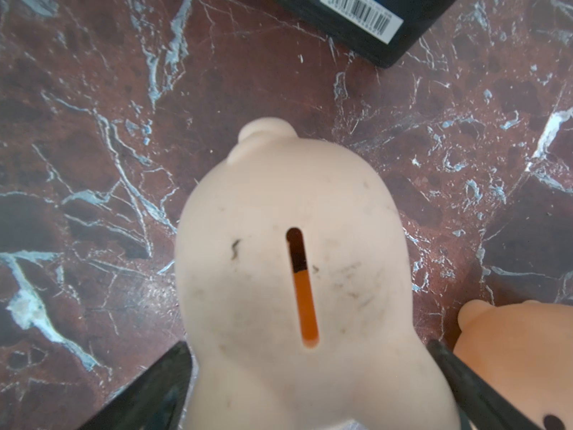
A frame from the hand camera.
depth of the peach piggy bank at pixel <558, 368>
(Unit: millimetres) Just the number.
101

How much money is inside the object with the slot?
The photo can't show how much money, if any, is inside it.

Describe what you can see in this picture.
A rounded, peach-coloured object with a narrow slot and a few scuff marks sits on a marble-patterned surface, between dark gripper fingers at the bottom edge. Part of another rounded, peach-orange object is at the lower right. At the top is part of an object with a barcode label.

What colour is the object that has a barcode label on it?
The object with the barcode label is black.

